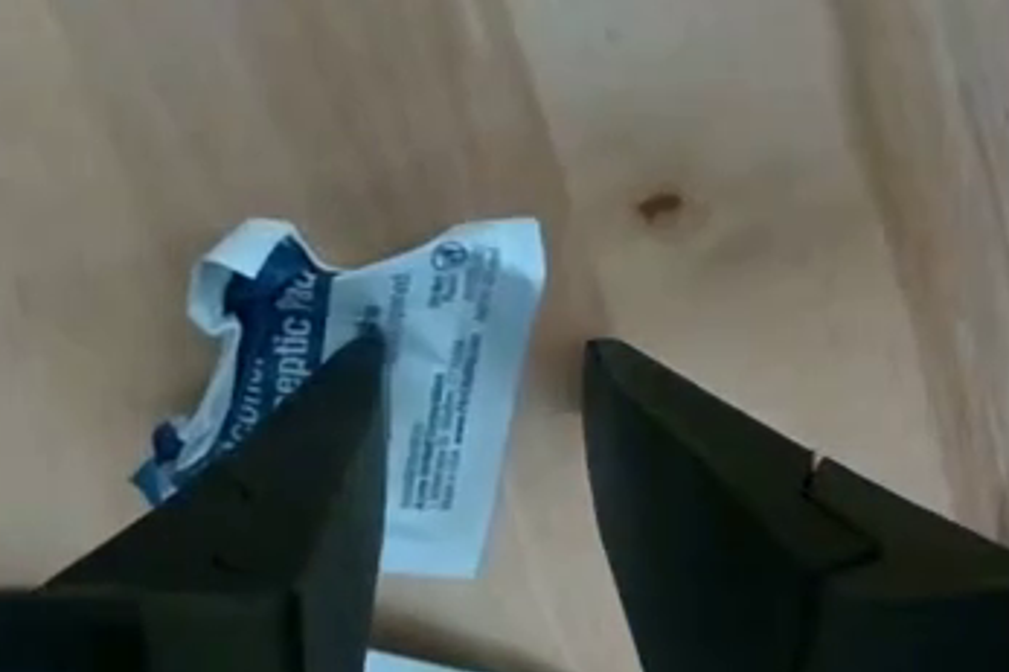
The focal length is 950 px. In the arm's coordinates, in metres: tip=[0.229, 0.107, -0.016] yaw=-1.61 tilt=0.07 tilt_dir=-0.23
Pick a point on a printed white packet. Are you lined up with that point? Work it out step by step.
Printed white packet: pixel (449, 295)
Going straight down, the gripper lands at: (506, 385)
Error right in the picture ≈ -0.006 m
Error up in the picture ≈ 0.012 m
Picture right, in the arm's axes = (cos(yaw), sin(yaw)) = (cos(-1.61), sin(-1.61)) = (-0.039, -0.999)
Picture up, in the arm's axes = (-sin(yaw), cos(yaw)) = (0.999, -0.039)
Move = error right · picture right + error up · picture up = -0.006 · (-0.039, -0.999) + 0.012 · (0.999, -0.039) = (0.012, 0.006) m
New position = tip + move = (0.229, 0.107) + (0.012, 0.006) = (0.241, 0.113) m
Length of the move = √(0.012² + 0.006²) = 0.013 m
Lined up (within 0.02 m)? 0.013 < 0.02, so yes
